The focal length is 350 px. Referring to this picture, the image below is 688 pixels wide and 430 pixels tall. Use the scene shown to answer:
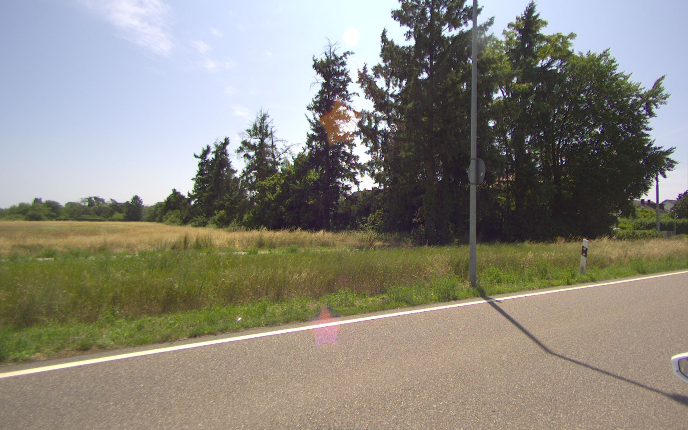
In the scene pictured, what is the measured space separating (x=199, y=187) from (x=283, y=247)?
67100 mm

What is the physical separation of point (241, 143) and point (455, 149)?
134ft

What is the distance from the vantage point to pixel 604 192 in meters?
29.2

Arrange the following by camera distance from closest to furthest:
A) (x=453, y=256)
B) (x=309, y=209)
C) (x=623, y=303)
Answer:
(x=623, y=303) < (x=453, y=256) < (x=309, y=209)

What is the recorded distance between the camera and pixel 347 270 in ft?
24.7

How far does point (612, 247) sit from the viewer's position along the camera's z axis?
1618 cm

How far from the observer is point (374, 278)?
7805 millimetres

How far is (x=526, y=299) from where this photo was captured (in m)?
6.93

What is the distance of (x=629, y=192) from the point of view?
2881 centimetres

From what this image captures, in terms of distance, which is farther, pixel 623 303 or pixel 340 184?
pixel 340 184

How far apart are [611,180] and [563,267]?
24.8 metres

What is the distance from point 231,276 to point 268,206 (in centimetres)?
3808

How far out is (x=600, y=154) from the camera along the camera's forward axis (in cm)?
3272

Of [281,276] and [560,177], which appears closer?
[281,276]

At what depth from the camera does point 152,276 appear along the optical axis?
20.8 ft

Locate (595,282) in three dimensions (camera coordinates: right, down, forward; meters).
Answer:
(6.35, 1.59, 9.00)

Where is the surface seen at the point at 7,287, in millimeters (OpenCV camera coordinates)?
(-5240, 1036, 5451)

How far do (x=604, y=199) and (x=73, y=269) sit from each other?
118 ft

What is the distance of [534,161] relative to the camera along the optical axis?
115 feet

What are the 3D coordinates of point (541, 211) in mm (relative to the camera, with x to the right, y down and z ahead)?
(17164, -529, 30991)

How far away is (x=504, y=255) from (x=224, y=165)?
72217 mm

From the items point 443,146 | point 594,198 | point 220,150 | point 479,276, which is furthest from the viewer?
point 220,150
